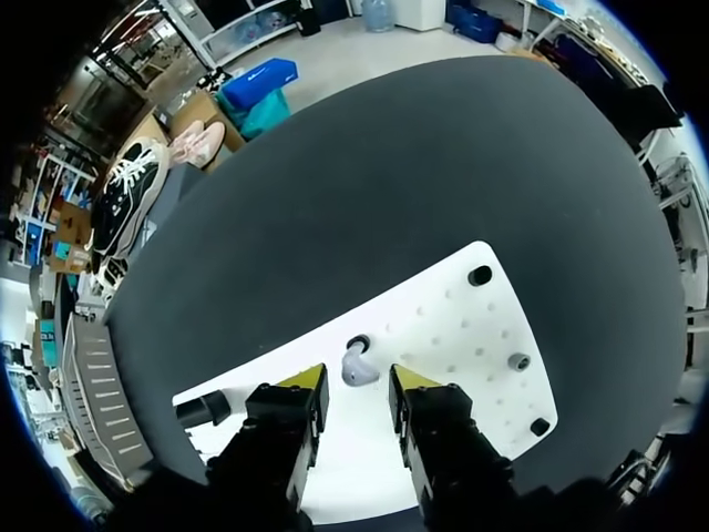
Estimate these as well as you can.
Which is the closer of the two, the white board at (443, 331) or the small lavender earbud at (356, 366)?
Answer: The small lavender earbud, by the look of it.
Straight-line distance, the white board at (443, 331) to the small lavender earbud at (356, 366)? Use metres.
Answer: Roughly 0.057 metres in a straight line.
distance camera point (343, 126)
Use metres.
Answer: 0.168 metres.
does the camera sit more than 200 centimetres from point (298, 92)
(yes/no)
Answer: no
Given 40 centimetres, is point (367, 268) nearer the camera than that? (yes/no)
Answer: yes
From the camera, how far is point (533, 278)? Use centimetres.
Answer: Around 12.9 centimetres.
